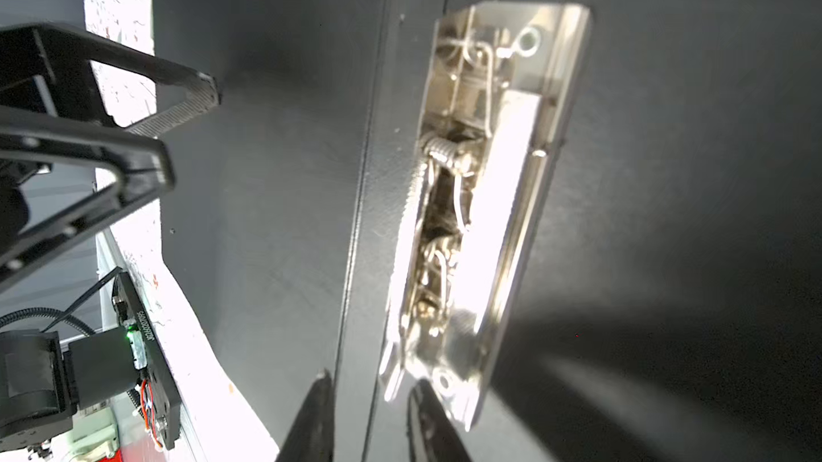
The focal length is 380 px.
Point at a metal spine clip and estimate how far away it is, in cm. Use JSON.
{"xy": [485, 204], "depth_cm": 8.9}
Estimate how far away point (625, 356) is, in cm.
7.5
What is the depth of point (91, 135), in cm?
10.6
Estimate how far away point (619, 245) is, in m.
0.073
